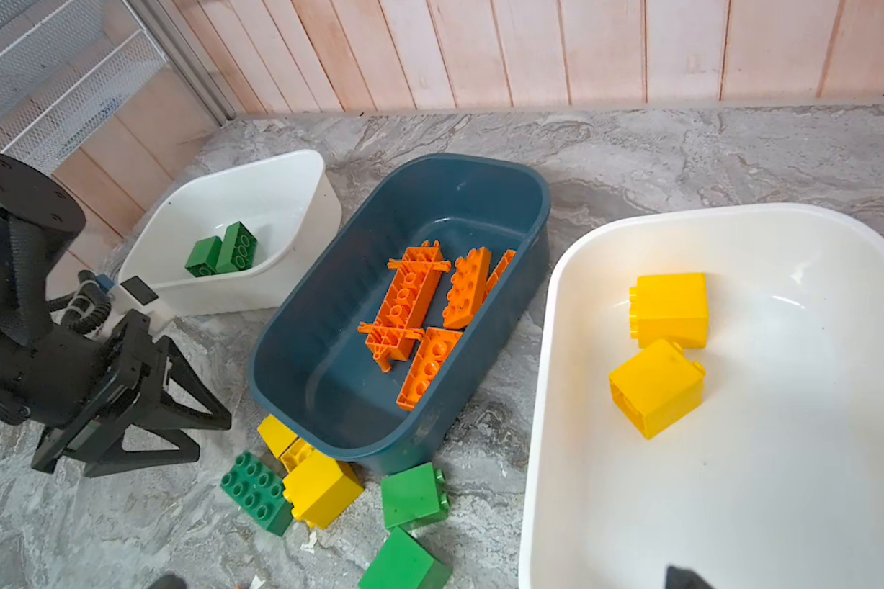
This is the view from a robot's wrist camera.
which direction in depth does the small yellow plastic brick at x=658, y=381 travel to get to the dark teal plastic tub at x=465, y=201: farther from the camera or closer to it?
farther
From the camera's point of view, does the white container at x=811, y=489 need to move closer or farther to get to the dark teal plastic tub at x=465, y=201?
farther
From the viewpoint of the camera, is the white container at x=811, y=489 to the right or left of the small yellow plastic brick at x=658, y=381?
right
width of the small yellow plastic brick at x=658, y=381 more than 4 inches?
no
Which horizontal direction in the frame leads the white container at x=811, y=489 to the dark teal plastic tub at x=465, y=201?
left
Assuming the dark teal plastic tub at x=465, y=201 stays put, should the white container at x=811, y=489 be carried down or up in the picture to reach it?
up
